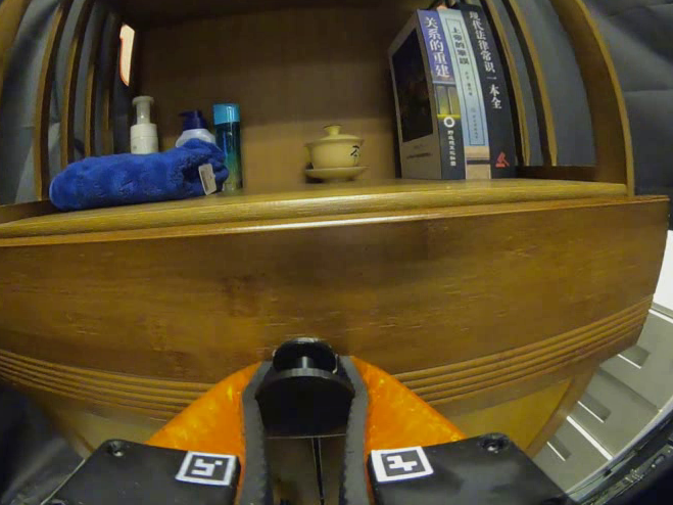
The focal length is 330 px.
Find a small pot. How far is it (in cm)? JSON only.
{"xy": [335, 151], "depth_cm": 45.8}
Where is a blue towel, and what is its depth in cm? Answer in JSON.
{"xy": [127, 177], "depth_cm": 30.9}
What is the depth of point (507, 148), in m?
0.345
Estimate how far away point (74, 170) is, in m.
0.316
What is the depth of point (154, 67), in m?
0.523
